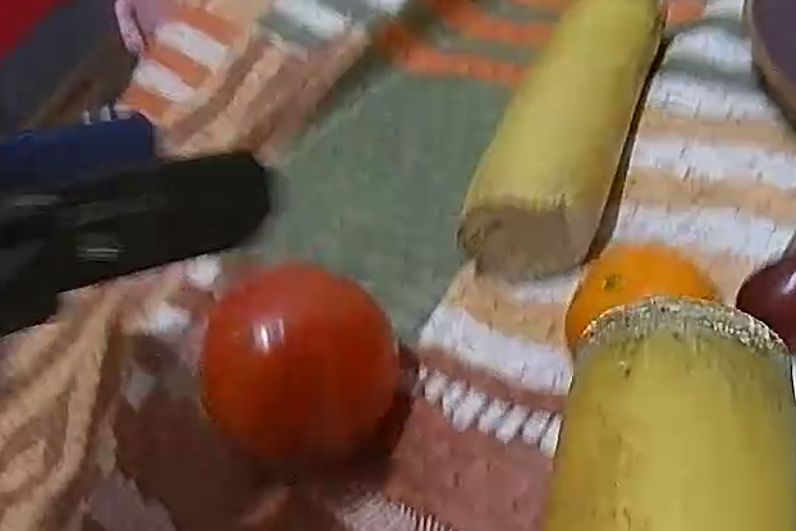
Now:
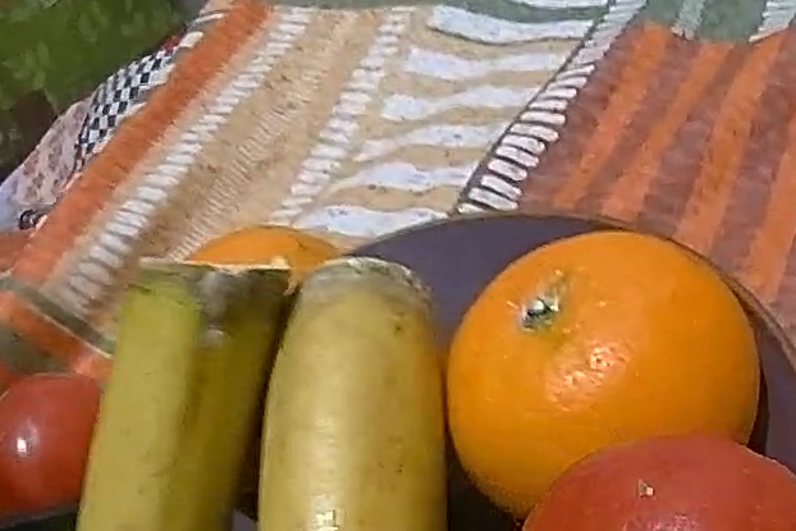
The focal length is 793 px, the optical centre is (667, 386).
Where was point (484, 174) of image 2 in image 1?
out of view
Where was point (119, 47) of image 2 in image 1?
out of view
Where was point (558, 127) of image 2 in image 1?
out of view
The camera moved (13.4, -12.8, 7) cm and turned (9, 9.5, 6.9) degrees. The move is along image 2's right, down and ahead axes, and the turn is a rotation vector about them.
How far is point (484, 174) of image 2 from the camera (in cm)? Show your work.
In image 1: out of view, so can't triangulate
Estimated depth ~ 24.9 cm
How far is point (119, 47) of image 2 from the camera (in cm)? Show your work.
In image 1: out of view, so can't triangulate
Estimated depth ~ 111.6 cm
